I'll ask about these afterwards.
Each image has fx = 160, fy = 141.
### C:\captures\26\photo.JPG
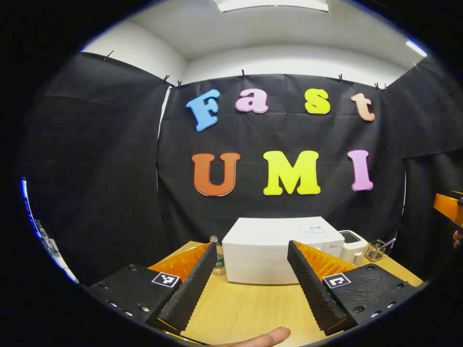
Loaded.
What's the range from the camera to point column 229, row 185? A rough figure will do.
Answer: approximately 90 cm
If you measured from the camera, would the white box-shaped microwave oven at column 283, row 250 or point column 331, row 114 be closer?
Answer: the white box-shaped microwave oven at column 283, row 250
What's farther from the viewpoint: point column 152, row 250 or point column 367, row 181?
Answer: point column 152, row 250
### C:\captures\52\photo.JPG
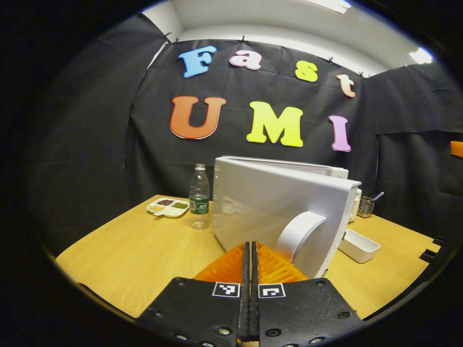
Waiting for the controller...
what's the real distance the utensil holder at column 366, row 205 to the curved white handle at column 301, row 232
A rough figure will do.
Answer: approximately 68 cm
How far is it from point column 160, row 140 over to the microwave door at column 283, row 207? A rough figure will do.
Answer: approximately 80 cm
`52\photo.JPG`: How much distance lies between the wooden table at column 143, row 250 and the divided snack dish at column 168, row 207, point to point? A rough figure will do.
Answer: approximately 28 cm
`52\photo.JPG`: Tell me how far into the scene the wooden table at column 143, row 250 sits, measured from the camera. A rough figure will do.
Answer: approximately 27 cm
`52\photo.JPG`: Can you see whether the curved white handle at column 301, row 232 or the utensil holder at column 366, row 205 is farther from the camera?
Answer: the utensil holder
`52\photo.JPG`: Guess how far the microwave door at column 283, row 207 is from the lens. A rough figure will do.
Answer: approximately 15 cm
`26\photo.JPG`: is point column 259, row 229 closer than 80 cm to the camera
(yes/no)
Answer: yes
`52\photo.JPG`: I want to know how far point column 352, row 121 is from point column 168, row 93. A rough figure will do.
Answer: approximately 123 cm
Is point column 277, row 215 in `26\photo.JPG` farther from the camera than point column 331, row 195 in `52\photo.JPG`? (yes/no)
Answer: yes
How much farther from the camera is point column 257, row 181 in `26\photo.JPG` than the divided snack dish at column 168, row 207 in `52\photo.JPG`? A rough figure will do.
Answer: 33 cm
